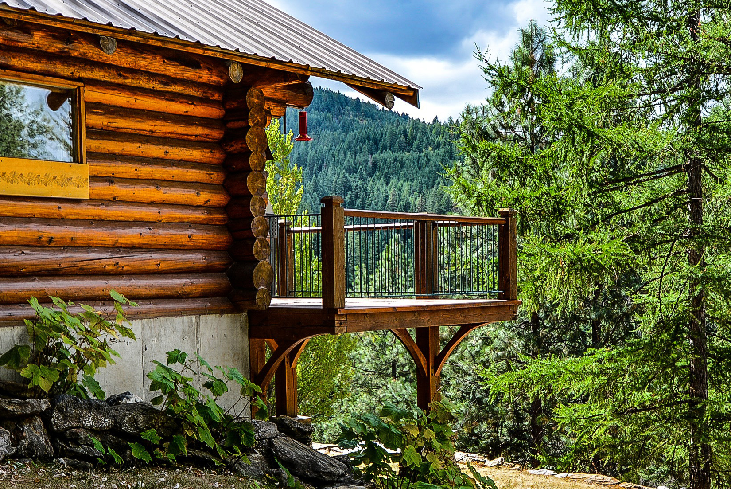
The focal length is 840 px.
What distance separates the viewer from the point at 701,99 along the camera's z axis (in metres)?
13.0

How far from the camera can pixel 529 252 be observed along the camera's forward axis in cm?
1328

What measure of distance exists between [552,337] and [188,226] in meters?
15.8

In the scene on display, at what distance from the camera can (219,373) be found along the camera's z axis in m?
9.90

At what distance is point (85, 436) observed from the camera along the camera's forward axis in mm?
7613

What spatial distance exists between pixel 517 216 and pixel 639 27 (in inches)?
141

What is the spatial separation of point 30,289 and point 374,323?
11.9 feet

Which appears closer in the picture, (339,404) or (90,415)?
(90,415)

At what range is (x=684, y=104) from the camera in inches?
524

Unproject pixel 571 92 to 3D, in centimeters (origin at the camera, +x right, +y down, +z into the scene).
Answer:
(320, -234, 1300)

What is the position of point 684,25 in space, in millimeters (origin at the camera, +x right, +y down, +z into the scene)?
(5102, -3493, 13309)

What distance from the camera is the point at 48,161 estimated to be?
8.79 m

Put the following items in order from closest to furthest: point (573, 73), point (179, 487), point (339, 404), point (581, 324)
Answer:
point (179, 487), point (573, 73), point (581, 324), point (339, 404)

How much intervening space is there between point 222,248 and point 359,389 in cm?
2204

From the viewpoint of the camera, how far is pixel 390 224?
469 inches

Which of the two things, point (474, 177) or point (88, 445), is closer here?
point (88, 445)

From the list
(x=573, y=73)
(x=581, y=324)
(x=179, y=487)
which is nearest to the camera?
(x=179, y=487)

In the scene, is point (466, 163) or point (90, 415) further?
point (466, 163)

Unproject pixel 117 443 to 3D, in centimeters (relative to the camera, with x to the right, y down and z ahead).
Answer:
(-224, 181, 778)

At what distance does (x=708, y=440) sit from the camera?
41.2 ft

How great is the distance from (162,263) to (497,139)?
15753 millimetres

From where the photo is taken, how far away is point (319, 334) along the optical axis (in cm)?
982

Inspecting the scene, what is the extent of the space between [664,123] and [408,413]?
7898mm
